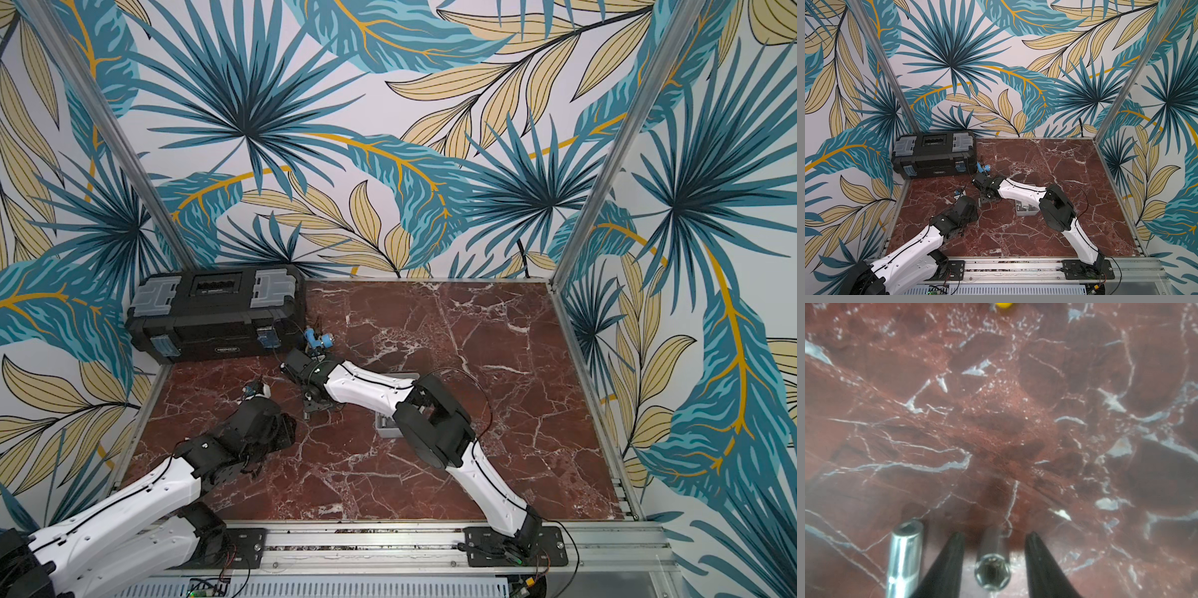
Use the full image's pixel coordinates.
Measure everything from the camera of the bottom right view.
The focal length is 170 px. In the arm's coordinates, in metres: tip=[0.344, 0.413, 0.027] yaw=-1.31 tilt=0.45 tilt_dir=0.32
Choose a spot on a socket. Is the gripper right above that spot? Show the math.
Socket: at (993, 569)
Where the gripper would land: (994, 540)
Offset right in the picture ~ 0.000 m
Offset up in the picture ~ -0.006 m
Picture right, in the arm's axes = (cos(yaw), sin(yaw)) = (cos(-1.31), sin(-1.31)) = (0.258, -0.966)
Picture up, in the arm's axes = (-sin(yaw), cos(yaw)) = (0.966, 0.258)
Move = offset right * picture right + offset up * picture up = 0.000 * (0.258, -0.966) + (-0.006) * (0.966, 0.258) = (-0.006, -0.002) m
New position = tip + move = (0.344, 0.413) + (-0.006, -0.002) = (0.338, 0.411) m
Length of the move = sqrt((-0.006)**2 + (-0.002)**2) = 0.006 m
Lined up (within 0.02 m)? 0.006 < 0.02, so yes
